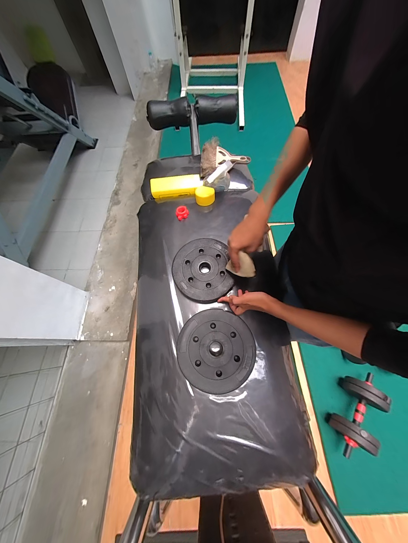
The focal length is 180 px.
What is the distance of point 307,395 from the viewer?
98.6cm

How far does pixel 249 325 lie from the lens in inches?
19.72

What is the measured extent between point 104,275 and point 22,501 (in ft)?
3.526

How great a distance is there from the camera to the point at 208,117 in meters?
0.991

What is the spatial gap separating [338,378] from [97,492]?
4.248ft

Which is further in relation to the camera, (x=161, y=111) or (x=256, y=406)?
(x=161, y=111)

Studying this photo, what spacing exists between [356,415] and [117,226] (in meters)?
1.764

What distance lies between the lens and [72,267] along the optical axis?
5.370 ft

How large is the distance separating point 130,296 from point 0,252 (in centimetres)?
86.1

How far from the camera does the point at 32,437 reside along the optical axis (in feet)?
2.854

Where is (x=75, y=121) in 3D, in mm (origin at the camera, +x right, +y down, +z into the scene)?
(-1304, -1526, 1854)

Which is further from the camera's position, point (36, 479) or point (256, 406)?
point (36, 479)

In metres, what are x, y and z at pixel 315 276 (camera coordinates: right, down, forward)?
(0.215, 0.010, 0.351)

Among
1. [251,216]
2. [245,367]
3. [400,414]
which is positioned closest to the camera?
[251,216]

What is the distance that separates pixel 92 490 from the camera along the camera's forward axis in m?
0.823

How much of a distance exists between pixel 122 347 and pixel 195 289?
0.807 metres

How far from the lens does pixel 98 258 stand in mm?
1256

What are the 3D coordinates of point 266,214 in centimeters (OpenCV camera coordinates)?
(12.7, -11.5, 36.8)

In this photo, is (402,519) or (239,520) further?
(402,519)

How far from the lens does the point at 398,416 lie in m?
0.966

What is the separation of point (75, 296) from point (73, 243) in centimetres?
86.6

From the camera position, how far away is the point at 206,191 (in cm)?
59.8

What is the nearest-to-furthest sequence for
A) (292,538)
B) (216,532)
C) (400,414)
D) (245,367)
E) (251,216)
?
(251,216) < (245,367) < (216,532) < (292,538) < (400,414)
